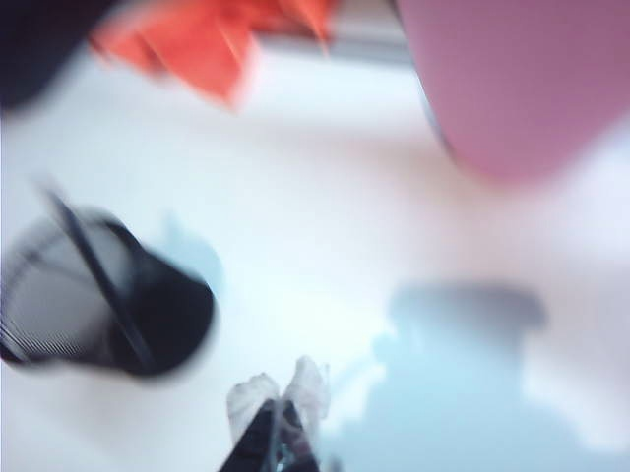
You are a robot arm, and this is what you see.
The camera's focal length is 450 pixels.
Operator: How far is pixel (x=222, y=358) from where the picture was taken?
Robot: 0.296 meters
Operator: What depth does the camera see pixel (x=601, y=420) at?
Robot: 0.226 meters
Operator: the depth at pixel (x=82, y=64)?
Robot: 0.481 meters
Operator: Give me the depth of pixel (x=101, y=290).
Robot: 0.242 meters
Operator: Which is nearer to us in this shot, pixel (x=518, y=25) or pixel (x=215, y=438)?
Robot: Pixel (x=518, y=25)
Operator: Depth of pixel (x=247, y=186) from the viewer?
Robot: 0.351 meters
